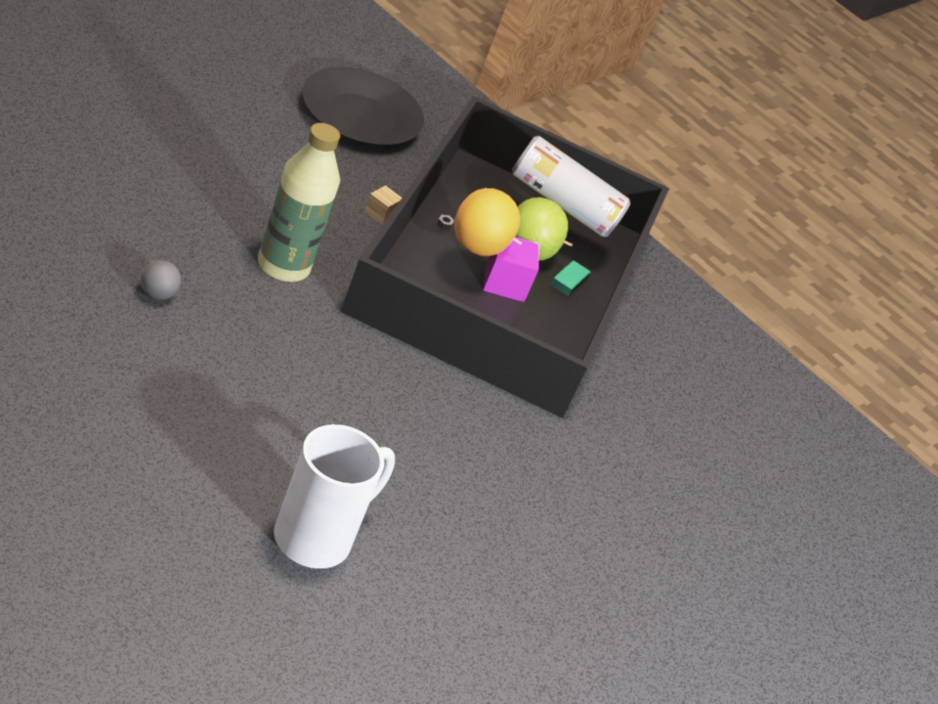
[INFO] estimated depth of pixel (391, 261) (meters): 1.9
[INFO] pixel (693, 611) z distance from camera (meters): 1.7
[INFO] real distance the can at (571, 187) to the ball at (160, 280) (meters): 0.5
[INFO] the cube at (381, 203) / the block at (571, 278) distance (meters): 0.2
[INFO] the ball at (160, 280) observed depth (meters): 1.7
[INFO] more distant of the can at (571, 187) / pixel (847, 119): pixel (847, 119)
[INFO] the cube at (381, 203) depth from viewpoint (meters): 1.9
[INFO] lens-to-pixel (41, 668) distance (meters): 1.4
